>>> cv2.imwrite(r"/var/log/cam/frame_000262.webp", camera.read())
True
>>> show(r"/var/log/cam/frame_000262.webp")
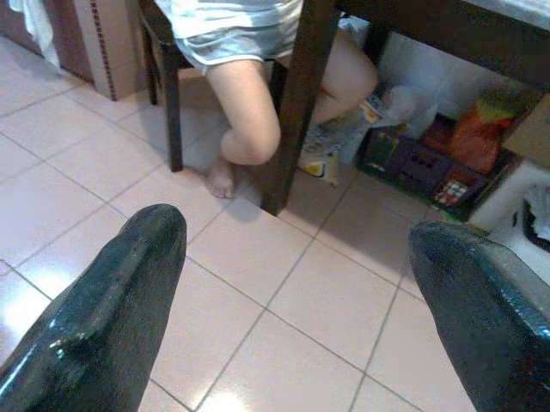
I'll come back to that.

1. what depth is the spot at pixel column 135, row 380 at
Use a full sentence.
Relative to the camera, the spot at pixel column 135, row 380 sits at a depth of 6.9 cm.
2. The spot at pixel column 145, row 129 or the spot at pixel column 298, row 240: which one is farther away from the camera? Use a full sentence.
Between the spot at pixel column 145, row 129 and the spot at pixel column 298, row 240, the object deeper in the scene is the spot at pixel column 145, row 129.
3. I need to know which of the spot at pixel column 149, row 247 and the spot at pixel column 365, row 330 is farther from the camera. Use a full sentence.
Between the spot at pixel column 149, row 247 and the spot at pixel column 365, row 330, the greater distance from the camera belongs to the spot at pixel column 365, row 330.
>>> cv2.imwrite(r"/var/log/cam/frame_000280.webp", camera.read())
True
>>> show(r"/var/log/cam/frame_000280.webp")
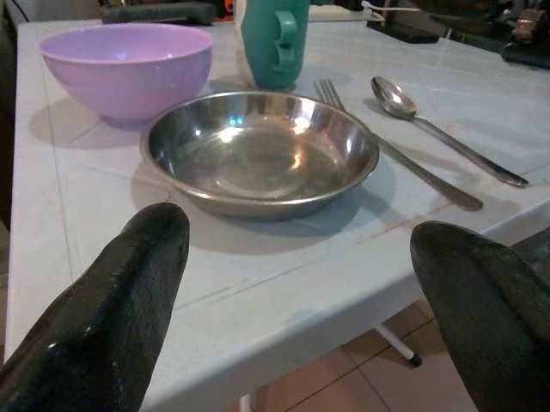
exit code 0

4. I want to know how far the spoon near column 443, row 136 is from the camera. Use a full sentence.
The photo places the spoon near column 443, row 136 at a depth of 32.9 cm.
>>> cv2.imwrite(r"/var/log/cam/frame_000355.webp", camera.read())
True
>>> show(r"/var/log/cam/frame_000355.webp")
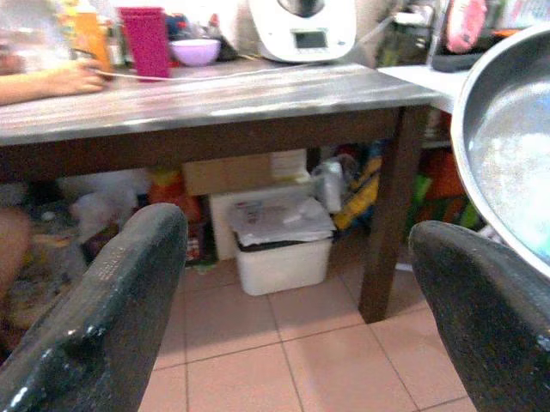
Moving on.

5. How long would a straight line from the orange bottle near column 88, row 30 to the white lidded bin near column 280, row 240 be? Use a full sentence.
The real-world distance between the orange bottle near column 88, row 30 and the white lidded bin near column 280, row 240 is approximately 71.9 cm.
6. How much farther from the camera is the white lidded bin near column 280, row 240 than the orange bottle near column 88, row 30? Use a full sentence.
Seen from the camera, the white lidded bin near column 280, row 240 lies further off than the orange bottle near column 88, row 30 by about 24.9 cm.
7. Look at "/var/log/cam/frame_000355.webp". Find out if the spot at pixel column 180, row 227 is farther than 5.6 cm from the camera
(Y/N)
Y
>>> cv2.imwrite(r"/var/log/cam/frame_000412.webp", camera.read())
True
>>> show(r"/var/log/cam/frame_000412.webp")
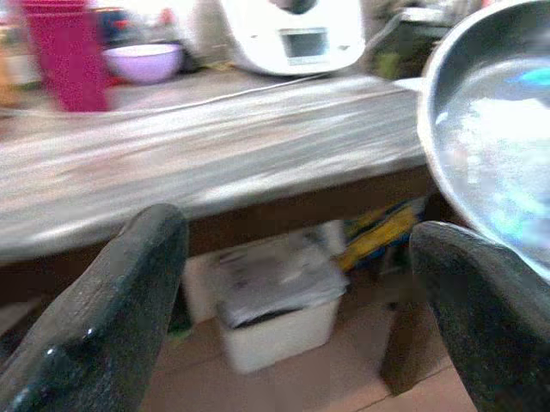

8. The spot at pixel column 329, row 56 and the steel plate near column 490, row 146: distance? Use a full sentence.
In the real scene, the spot at pixel column 329, row 56 and the steel plate near column 490, row 146 are separated by 60.7 cm, point to point.
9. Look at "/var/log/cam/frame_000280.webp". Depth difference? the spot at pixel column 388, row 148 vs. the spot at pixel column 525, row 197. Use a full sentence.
Relative to the camera, the spot at pixel column 388, row 148 is deeper than the spot at pixel column 525, row 197 by 4.8 cm.
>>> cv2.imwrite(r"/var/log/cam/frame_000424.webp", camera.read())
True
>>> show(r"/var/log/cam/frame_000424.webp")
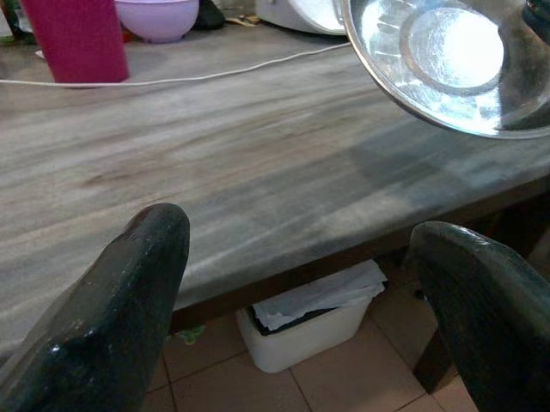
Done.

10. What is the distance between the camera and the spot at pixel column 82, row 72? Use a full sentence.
The spot at pixel column 82, row 72 appears at a camera distance of 37.7 cm.
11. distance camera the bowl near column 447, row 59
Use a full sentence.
Along the camera's viewing axis, the bowl near column 447, row 59 is 22.5 cm out.
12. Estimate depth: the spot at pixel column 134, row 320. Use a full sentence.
The spot at pixel column 134, row 320 lies at roughly 6.6 cm from the camera.
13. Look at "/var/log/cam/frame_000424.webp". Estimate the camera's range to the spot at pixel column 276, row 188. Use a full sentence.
Seen from the camera, the spot at pixel column 276, row 188 lies at a depth of 23.1 cm.
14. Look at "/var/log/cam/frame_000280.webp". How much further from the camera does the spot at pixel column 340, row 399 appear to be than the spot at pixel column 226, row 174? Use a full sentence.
Taking the spot at pixel column 226, row 174 as the reference, the spot at pixel column 340, row 399 is farther away by 57.5 cm.
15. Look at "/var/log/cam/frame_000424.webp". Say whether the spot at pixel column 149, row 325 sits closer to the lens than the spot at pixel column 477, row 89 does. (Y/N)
Y
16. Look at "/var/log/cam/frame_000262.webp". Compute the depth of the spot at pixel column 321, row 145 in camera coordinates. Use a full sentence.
Measured from the camera, the spot at pixel column 321, row 145 is 114.2 cm away.
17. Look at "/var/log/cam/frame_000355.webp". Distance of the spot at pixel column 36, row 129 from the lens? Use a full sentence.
The camera depth at the spot at pixel column 36, row 129 is 54.6 cm.
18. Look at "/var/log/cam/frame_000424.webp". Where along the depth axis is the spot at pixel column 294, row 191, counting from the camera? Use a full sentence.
The spot at pixel column 294, row 191 lies at roughly 22.8 cm from the camera.
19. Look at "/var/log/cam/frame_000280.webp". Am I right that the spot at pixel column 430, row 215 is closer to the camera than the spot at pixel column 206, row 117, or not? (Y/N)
Y
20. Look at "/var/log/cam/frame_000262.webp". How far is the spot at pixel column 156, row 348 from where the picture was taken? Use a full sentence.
The camera sees the spot at pixel column 156, row 348 at a depth of 8.1 cm.
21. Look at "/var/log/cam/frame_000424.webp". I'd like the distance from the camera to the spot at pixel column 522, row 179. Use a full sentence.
The spot at pixel column 522, row 179 has a depth from the camera of 25.6 cm.
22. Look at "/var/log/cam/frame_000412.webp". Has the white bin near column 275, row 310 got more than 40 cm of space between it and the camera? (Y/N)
Y
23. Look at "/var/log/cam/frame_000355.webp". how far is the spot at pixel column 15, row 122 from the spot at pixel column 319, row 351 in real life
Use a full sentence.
A straight line from the spot at pixel column 319, row 351 to the spot at pixel column 15, row 122 would be 88.7 cm long.
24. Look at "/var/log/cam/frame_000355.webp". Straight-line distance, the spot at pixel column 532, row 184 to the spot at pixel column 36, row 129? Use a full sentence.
The segment joining the spot at pixel column 532, row 184 and the spot at pixel column 36, row 129 has a length of 63.8 cm.
